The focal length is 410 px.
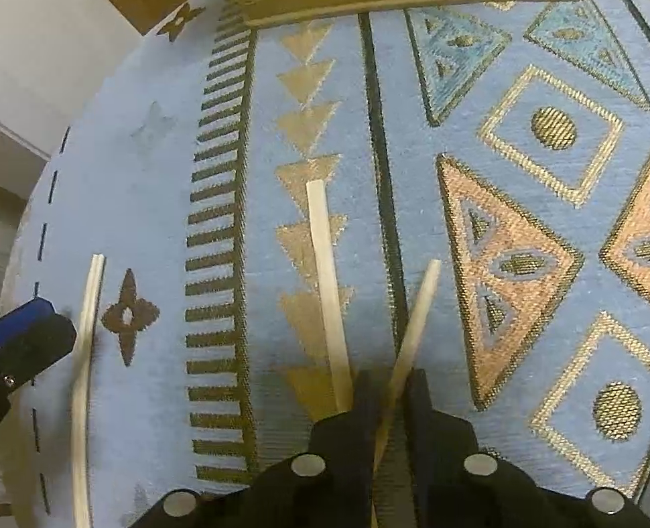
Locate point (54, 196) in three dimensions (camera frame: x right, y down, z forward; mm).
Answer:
(-195, -49, 246)

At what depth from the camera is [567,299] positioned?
114 mm

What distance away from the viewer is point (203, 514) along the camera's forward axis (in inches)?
2.55

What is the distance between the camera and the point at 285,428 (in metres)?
0.139

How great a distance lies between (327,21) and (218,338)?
160mm

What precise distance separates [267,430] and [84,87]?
1.934 ft

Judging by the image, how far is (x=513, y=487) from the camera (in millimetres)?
63

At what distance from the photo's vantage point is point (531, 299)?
11.9cm

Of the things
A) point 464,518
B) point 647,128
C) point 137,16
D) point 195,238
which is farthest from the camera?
point 137,16

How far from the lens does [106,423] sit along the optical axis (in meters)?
0.174

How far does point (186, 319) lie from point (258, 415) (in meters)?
0.052

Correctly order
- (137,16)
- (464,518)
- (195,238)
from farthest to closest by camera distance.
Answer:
(137,16) > (195,238) > (464,518)

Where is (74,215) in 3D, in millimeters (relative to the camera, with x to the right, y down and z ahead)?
(-160, -32, 226)

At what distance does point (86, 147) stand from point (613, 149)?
0.299 m

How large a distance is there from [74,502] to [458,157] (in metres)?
0.263

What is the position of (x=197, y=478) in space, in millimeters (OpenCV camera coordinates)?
(-56, 86, 148)

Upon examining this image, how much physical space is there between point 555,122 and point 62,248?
0.271m

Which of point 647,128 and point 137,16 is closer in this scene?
point 647,128

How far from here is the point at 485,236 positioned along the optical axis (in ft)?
0.425

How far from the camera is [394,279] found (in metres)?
0.138

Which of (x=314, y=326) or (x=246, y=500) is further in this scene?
(x=314, y=326)

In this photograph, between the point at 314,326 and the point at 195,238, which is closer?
the point at 314,326

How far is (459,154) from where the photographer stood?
0.462 feet
